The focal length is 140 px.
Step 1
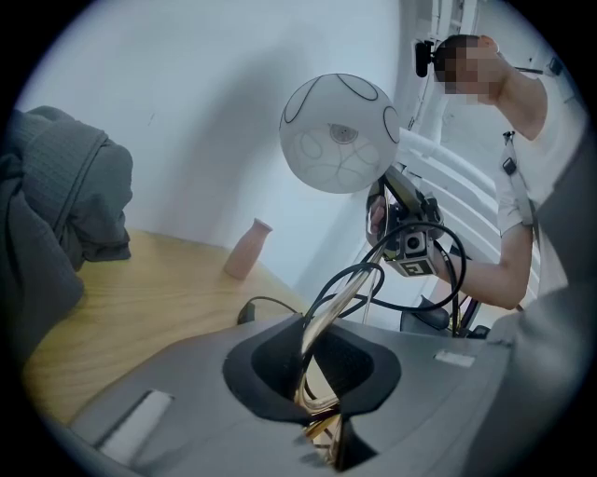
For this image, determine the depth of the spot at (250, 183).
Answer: About 13.5 inches.
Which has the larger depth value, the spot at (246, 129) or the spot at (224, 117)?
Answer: The spot at (246, 129).
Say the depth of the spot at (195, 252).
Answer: About 10.0 inches.
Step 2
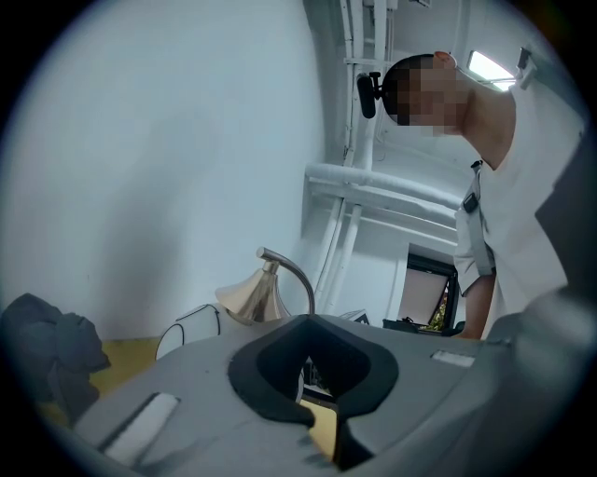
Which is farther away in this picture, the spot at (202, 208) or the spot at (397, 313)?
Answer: The spot at (397, 313).
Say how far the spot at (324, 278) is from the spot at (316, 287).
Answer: About 3.8 inches.
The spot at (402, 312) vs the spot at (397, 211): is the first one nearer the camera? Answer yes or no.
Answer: No.
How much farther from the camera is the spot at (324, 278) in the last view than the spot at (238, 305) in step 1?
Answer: 35.5 inches.
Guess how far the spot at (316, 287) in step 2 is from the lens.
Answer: About 43.2 inches.
